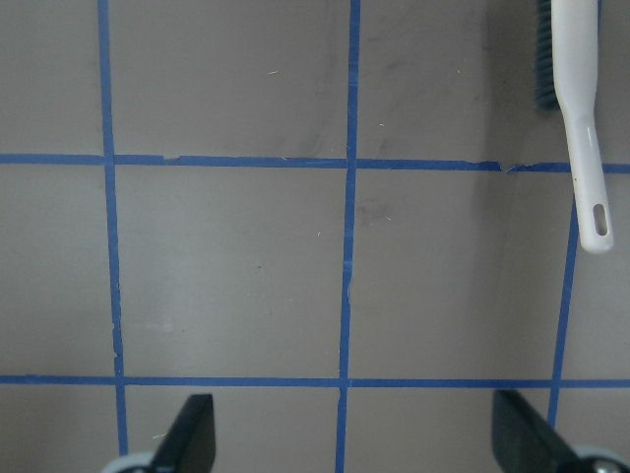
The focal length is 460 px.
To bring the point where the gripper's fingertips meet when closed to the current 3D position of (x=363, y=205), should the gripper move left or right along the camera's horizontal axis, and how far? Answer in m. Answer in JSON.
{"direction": "right", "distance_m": 0.037}

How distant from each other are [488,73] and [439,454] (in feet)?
1.378

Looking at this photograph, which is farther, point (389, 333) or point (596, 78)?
point (389, 333)

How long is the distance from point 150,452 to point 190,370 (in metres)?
0.112

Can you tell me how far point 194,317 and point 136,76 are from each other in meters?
0.252

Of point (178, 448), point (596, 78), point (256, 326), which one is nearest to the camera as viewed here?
point (178, 448)

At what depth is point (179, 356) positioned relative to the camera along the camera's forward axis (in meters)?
0.498

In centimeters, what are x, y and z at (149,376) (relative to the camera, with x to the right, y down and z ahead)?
(-18.4, 15.2, 50.1)

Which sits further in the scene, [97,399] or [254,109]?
[97,399]

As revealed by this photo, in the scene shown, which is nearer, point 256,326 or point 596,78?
point 596,78

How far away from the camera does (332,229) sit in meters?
0.478

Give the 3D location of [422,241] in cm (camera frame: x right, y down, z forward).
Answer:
(11.2, 0.4, 48.2)

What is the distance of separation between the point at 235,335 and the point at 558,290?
0.353 meters

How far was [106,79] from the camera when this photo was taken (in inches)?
17.63

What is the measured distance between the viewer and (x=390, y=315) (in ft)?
1.623

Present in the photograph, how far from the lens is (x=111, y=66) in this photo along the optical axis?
446mm

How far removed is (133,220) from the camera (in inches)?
18.59

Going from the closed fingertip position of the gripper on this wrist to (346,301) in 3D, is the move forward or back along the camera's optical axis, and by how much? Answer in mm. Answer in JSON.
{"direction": "forward", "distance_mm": 331}

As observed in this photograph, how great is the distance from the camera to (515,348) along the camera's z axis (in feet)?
1.654

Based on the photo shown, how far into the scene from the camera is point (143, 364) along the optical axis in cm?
49.8

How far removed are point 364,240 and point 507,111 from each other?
194 millimetres

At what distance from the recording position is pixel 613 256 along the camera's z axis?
48.8 centimetres

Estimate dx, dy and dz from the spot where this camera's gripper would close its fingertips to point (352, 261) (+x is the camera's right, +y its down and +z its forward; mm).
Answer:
(26, -33, 324)

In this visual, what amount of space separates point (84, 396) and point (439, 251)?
42.0 cm

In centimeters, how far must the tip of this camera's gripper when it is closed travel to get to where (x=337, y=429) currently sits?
38.9

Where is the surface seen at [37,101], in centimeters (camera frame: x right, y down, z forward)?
(-27.6, -13.6, 45.0)

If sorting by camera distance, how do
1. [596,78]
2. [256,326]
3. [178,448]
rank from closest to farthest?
[178,448]
[596,78]
[256,326]
